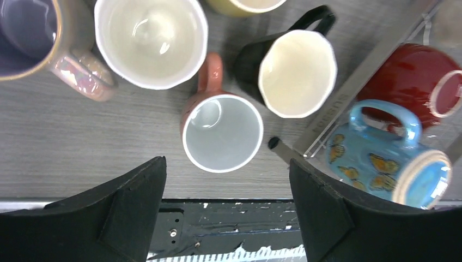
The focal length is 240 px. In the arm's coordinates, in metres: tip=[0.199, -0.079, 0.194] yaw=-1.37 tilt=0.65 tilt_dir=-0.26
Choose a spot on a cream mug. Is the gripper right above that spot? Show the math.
Cream mug: at (47, 33)
Going straight down, the gripper lands at: (184, 107)
Offset right in the picture: about -0.137 m
Offset up in the picture: about 0.088 m
Picture right, in the arm's axes = (cos(yaw), sin(yaw)) = (cos(-1.37), sin(-1.37)) = (0.199, -0.980)
Picture up, in the arm's axes = (-sin(yaw), cos(yaw)) = (0.980, 0.199)
Move = offset right * picture right + offset up * picture up = -0.137 * (0.199, -0.980) + 0.088 * (0.980, 0.199) = (0.059, 0.152) m
Target = tip + move = (0.199, -0.079) + (0.059, 0.152) = (0.258, 0.073) m
Length of the move = sqrt(0.059^2 + 0.152^2) = 0.163 m
Lined up (within 0.02 m)? 0.163 >= 0.02, so no
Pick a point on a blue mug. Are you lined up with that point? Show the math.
Blue mug: at (384, 164)
Going straight down, the gripper lands at: (184, 107)
Offset right in the picture: about 0.200 m
Offset up in the picture: about -0.050 m
Picture right, in the arm's axes = (cos(yaw), sin(yaw)) = (cos(-1.37), sin(-1.37)) = (0.199, -0.980)
Picture up, in the arm's axes = (-sin(yaw), cos(yaw)) = (0.980, 0.199)
Move = offset right * picture right + offset up * picture up = 0.200 * (0.199, -0.980) + (-0.050) * (0.980, 0.199) = (-0.009, -0.206) m
Target = tip + move = (0.199, -0.079) + (-0.009, -0.206) = (0.190, -0.285) m
Length of the move = sqrt((-0.009)^2 + (-0.206)^2) = 0.206 m
Lined up (within 0.02 m)? 0.206 >= 0.02, so no
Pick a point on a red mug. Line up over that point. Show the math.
Red mug: at (416, 81)
Going straight down, the gripper lands at: (184, 107)
Offset right in the picture: about 0.256 m
Offset up in the picture: about 0.038 m
Picture right, in the arm's axes = (cos(yaw), sin(yaw)) = (cos(-1.37), sin(-1.37)) = (0.199, -0.980)
Picture up, in the arm's axes = (-sin(yaw), cos(yaw)) = (0.980, 0.199)
Move = offset right * picture right + offset up * picture up = 0.256 * (0.199, -0.980) + 0.038 * (0.980, 0.199) = (0.088, -0.243) m
Target = tip + move = (0.199, -0.079) + (0.088, -0.243) = (0.287, -0.322) m
Length of the move = sqrt(0.088^2 + (-0.243)^2) = 0.258 m
Lined up before the move (within 0.02 m)? 0.258 >= 0.02, so no
